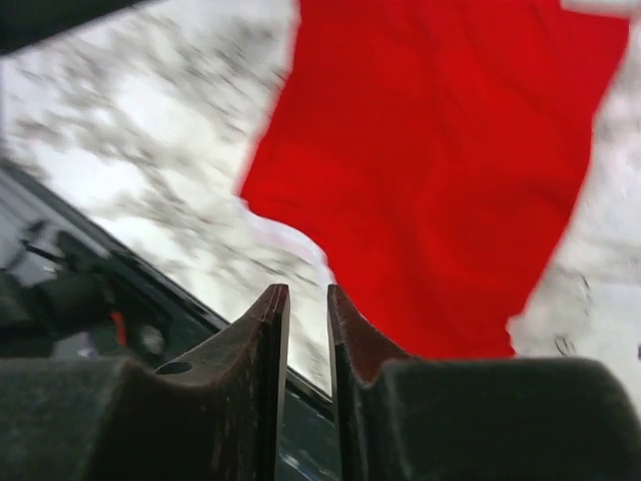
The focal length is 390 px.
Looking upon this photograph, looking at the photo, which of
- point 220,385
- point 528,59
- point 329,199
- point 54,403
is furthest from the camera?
point 329,199

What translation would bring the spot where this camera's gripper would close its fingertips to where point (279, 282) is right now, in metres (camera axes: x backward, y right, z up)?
(-0.146, -0.027, -0.009)

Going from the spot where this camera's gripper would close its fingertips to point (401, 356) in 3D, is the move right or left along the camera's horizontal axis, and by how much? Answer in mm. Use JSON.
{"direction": "right", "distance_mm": 22}

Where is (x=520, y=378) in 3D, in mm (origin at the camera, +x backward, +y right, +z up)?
(-32, 16, -11)

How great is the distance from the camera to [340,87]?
0.724 feet

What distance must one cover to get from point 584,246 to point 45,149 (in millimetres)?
517

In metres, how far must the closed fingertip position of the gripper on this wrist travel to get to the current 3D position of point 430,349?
0.104

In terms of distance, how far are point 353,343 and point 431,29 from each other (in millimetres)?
163

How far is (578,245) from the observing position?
18.8 centimetres

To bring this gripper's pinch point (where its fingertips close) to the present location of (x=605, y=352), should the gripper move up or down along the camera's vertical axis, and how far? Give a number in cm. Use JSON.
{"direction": "down", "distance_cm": 3.4}

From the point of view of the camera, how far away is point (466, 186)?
7.76 inches

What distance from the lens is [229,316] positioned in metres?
0.333

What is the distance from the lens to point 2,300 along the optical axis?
1.063ft

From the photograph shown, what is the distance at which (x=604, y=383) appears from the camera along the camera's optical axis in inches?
1.25

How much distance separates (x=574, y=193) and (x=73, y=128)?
44.2cm

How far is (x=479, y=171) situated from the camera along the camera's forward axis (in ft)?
0.624

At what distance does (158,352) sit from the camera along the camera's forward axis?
0.393 meters

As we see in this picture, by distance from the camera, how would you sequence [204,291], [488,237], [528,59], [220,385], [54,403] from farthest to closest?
1. [204,291]
2. [488,237]
3. [528,59]
4. [220,385]
5. [54,403]

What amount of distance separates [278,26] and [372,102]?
0.292ft

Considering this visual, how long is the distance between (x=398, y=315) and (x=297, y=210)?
0.087m

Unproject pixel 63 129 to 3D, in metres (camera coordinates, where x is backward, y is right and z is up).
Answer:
(-0.408, -0.274, 0.120)

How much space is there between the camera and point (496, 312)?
0.205 meters

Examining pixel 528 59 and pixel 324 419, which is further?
pixel 324 419

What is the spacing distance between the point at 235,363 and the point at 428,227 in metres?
0.160

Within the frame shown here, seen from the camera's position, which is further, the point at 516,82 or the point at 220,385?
the point at 516,82

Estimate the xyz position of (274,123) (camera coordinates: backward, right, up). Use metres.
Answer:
(-0.239, -0.030, 0.073)

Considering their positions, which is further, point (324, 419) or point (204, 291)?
point (204, 291)
